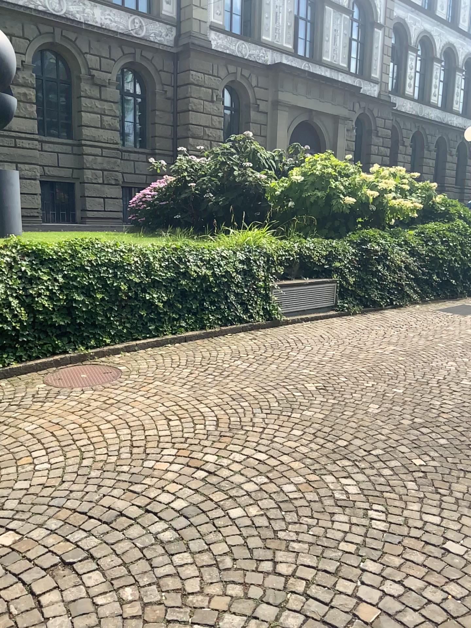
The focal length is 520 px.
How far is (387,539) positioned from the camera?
271cm

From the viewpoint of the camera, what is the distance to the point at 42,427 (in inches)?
162

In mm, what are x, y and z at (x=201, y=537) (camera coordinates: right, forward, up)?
(-172, 2699, -1185)

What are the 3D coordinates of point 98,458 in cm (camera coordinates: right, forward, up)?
(-92, 353, -102)

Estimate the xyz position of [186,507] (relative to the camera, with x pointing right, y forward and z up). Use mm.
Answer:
(-272, 2967, -1136)

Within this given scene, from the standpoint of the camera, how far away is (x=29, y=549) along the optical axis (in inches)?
103

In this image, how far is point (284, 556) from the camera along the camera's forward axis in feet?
8.37

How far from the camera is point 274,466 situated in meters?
3.52

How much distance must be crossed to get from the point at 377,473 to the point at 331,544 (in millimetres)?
921

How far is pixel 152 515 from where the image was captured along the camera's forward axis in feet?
9.47

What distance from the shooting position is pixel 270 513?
2.94 m

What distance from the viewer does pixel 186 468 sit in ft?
11.3

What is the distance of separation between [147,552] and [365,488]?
4.63 ft

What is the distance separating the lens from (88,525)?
9.16 feet
